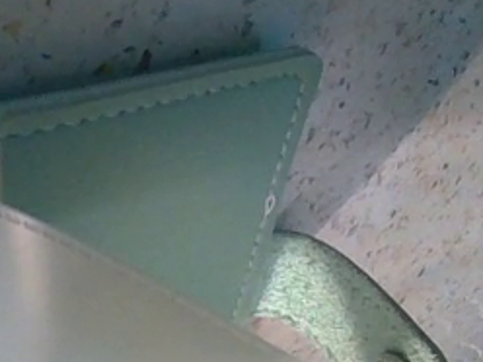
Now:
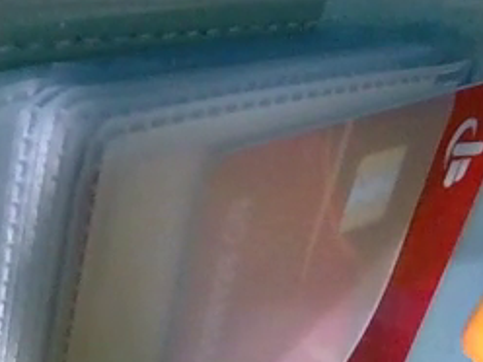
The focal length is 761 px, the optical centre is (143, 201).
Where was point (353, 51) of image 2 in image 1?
out of view
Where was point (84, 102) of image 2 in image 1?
out of view
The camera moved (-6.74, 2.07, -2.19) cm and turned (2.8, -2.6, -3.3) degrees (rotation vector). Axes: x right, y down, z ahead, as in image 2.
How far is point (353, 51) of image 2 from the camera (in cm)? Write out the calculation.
Match in image 1: out of view, so can't triangulate
Depth by eye ≈ 8.3 cm
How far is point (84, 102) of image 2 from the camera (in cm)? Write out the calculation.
Match in image 1: out of view, so can't triangulate
Depth by eye ≈ 6.0 cm
